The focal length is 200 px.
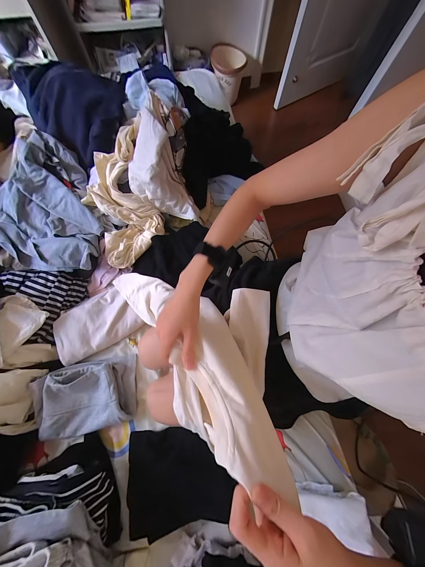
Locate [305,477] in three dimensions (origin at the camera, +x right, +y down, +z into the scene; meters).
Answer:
(0.211, 0.440, 0.458)

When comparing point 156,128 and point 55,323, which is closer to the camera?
point 156,128

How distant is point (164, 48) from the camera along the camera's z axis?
1315mm

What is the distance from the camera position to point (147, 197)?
1.904ft

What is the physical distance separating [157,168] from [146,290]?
1.005 ft

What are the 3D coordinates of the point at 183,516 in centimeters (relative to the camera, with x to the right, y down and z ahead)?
(-5.9, 48.2, 41.7)

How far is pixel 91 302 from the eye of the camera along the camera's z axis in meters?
0.557

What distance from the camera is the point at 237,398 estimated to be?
0.272 m

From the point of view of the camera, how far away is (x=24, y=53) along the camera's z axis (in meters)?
1.076

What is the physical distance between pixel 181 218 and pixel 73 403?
0.568 m

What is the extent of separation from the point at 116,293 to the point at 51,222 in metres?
0.259

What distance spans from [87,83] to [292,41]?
4.840 feet

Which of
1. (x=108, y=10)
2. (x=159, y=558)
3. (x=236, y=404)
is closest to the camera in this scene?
(x=236, y=404)

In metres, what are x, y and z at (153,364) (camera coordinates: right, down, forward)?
(-0.138, 0.190, 0.473)

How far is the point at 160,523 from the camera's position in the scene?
0.404 m

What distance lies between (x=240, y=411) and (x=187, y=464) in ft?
1.026

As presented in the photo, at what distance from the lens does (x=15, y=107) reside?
0.664 metres

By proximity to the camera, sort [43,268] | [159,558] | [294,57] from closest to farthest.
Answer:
[159,558]
[43,268]
[294,57]

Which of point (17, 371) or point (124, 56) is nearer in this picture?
point (17, 371)

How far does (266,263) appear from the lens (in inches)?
20.61

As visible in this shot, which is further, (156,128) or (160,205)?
(160,205)

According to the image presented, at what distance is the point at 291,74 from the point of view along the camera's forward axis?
1472 millimetres

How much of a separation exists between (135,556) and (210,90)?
4.943 ft
